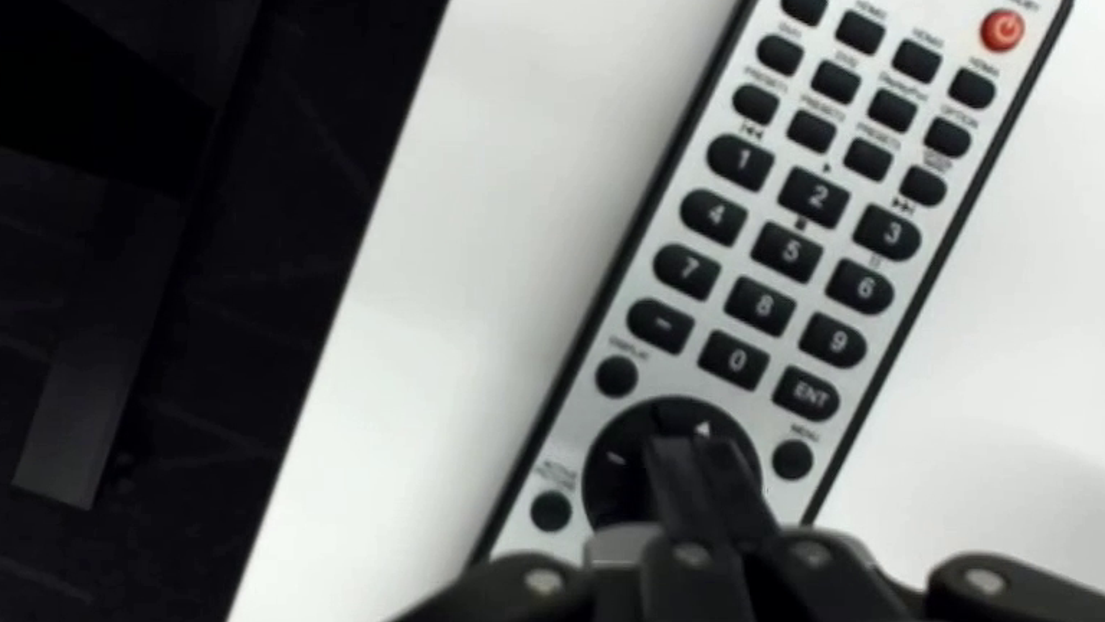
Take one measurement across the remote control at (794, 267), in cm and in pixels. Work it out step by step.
Actual size ≈ 5.2 cm
Endpoints: (646, 197), (912, 324)
Apparent size = √((912 − 646)² + (324 − 197)²) = 295 px
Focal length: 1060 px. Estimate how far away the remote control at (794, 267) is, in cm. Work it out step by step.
Distance from the camera = focal length × actual size ÷ apparent size = 1060 × 5.2 ÷ 295 = 18.7 cm
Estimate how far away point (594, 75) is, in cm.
19.7
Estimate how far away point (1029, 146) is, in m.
0.20
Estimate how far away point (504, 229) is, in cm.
19.9
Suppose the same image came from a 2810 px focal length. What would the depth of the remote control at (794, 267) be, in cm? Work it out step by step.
Distance from the camera = focal length × actual size ÷ apparent size = 2810 × 5.2 ÷ 295 = 49.5 cm
